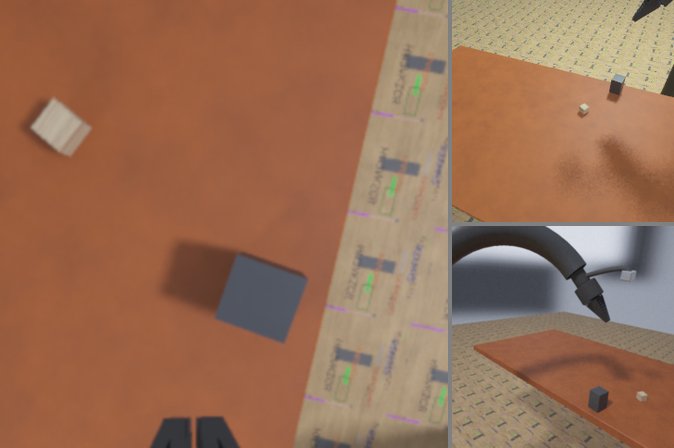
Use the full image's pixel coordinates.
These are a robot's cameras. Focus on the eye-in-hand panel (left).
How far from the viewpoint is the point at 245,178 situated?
41.5cm

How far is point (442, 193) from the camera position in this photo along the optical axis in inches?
44.36

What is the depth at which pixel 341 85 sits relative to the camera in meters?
0.411

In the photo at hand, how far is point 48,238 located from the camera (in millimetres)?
426

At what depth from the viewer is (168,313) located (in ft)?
1.370
